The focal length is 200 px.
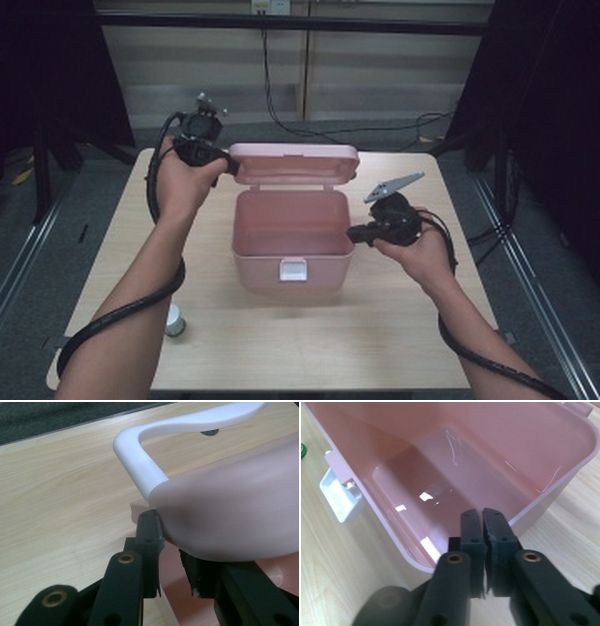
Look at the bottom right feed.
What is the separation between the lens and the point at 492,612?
212mm

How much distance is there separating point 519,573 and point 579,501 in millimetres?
235

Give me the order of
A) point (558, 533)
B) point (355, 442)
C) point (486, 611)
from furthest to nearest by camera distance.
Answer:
point (355, 442) > point (558, 533) > point (486, 611)

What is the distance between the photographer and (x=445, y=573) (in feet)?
0.210

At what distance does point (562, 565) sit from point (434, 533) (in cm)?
15.2

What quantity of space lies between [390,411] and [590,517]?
0.281m

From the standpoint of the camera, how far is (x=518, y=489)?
0.261 metres

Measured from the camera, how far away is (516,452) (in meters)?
0.249

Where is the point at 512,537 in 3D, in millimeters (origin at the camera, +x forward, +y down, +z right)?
(77, 9, 24)

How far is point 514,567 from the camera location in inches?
2.74

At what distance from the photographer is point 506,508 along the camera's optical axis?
25.2 centimetres

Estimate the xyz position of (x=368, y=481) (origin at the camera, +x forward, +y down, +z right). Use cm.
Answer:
(29.2, -4.5, -11.4)

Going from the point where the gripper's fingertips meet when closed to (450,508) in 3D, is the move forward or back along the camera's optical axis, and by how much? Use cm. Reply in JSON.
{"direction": "forward", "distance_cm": 14.9}

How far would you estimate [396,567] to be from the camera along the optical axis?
242 mm

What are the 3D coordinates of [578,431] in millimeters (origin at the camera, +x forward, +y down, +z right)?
(171, -73, 112)

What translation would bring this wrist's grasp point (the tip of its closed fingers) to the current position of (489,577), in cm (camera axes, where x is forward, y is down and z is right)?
(-3.1, 1.9, 0.0)

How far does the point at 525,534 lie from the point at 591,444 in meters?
0.117

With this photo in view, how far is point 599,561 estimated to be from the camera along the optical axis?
0.715 ft

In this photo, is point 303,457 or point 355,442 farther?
point 303,457

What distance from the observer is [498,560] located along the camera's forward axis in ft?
0.252

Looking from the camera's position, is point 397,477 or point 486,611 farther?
point 397,477

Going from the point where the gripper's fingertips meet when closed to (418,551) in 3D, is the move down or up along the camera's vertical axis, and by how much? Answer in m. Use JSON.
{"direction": "down", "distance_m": 0.038}

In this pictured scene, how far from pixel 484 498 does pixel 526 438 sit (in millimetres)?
86

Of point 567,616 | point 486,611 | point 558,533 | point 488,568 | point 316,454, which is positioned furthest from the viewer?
point 316,454

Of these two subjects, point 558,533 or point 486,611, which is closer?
point 486,611

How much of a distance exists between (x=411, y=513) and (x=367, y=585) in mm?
98

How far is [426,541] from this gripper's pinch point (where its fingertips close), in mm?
144
